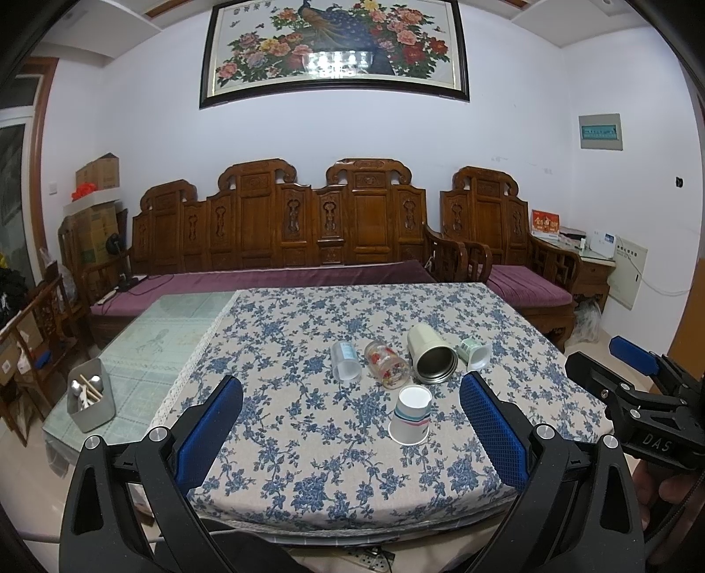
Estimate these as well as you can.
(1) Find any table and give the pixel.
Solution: [309, 476]
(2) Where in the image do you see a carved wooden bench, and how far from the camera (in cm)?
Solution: [282, 238], 159 centimeters
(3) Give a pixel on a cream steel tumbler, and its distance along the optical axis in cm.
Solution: [431, 359], 54 centimeters
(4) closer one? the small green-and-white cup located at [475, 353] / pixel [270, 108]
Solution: The small green-and-white cup located at [475, 353].
